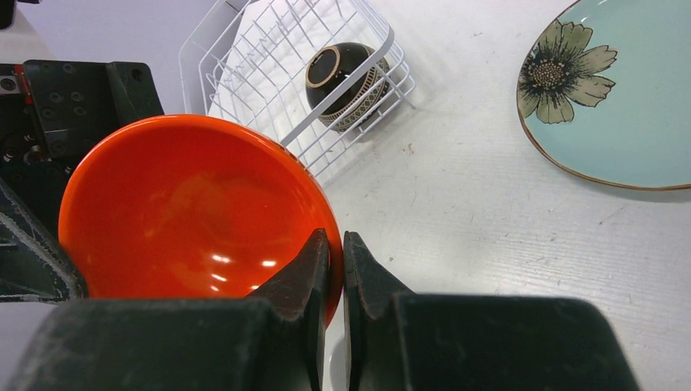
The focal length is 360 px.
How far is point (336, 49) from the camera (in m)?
0.404
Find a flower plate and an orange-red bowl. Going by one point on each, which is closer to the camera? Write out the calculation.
Flower plate: pixel (603, 99), depth ≈ 29.5 cm
Orange-red bowl: pixel (195, 207), depth ≈ 16.9 cm
Comparison: 16.9 < 29.5
Closer: orange-red bowl
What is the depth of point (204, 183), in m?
0.164
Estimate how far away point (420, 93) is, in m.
0.426
